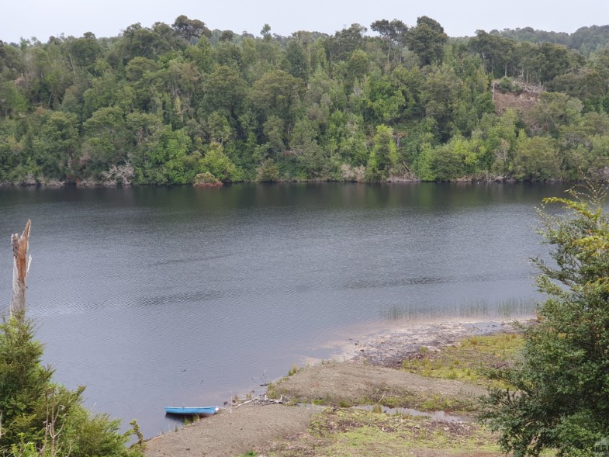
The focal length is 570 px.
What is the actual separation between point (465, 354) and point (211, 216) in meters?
49.9

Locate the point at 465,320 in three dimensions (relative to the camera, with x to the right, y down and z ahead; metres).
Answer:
(12.08, 6.86, 42.55)

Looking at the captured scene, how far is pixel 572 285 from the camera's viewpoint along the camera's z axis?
57.0 feet

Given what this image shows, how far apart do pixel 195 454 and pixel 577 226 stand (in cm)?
1739

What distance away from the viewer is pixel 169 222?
75.7 metres

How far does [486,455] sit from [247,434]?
10.3 m

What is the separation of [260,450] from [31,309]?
27.6m

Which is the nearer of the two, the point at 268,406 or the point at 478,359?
the point at 268,406

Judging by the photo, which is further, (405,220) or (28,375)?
(405,220)

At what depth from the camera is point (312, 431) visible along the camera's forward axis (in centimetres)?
2617

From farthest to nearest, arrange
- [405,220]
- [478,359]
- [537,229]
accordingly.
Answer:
[405,220] > [478,359] > [537,229]

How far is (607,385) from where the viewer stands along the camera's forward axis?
15.2 meters

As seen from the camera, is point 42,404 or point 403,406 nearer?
point 42,404

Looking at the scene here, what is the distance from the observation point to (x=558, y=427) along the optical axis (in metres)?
15.9

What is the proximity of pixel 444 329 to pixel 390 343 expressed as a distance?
15.7 feet

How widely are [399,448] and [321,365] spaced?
11.2 m

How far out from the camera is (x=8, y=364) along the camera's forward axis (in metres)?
17.8

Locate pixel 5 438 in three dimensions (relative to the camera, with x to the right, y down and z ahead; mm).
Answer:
(-8894, 6262, 16943)

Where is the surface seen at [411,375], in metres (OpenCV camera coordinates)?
(6.12, 8.43, 32.47)

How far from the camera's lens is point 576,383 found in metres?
15.9

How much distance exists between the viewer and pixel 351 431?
84.4ft

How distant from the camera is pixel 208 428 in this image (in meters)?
26.6

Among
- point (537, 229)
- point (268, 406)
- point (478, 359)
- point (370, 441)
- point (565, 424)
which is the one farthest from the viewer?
point (478, 359)
